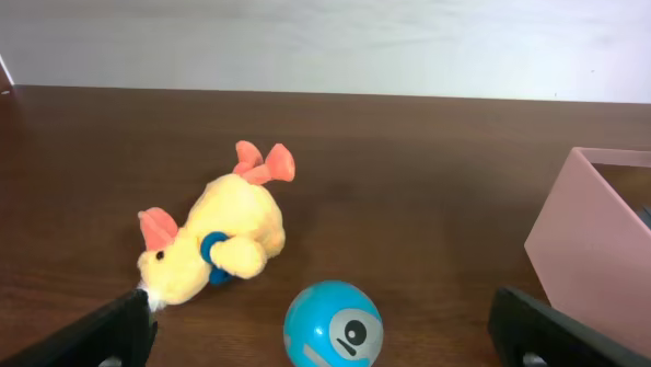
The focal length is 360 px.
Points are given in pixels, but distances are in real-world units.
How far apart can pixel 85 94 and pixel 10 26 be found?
0.496ft

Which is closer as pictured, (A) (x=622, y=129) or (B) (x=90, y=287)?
(B) (x=90, y=287)

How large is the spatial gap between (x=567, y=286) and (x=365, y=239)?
154mm

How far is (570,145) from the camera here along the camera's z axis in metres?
0.47

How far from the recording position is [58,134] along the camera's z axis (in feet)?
1.54

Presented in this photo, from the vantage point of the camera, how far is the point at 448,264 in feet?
0.98

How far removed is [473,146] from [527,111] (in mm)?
169

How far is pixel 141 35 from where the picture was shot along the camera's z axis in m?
0.56

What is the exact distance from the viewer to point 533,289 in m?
0.28

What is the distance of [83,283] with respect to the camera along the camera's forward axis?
0.904 feet

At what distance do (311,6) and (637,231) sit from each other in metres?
0.48

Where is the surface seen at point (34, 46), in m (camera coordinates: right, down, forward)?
(-0.480, -0.226, 0.578)

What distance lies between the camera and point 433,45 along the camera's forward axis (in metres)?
0.55

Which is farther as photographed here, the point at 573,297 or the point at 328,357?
the point at 573,297

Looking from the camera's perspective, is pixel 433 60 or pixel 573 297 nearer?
pixel 573 297

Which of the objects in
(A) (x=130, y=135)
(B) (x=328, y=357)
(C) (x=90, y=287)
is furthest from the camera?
(A) (x=130, y=135)

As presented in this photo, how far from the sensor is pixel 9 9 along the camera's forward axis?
0.55 m

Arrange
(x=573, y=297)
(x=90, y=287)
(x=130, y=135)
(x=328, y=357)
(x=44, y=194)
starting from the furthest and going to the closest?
(x=130, y=135) → (x=44, y=194) → (x=90, y=287) → (x=573, y=297) → (x=328, y=357)

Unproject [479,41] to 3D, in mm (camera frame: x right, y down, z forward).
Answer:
(237, -219, 542)

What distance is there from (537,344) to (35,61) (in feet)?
2.56

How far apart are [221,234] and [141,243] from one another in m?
0.10

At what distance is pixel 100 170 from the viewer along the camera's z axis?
40.2cm

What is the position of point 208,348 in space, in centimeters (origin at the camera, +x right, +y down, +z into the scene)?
(-7.8, 11.0, 23.5)
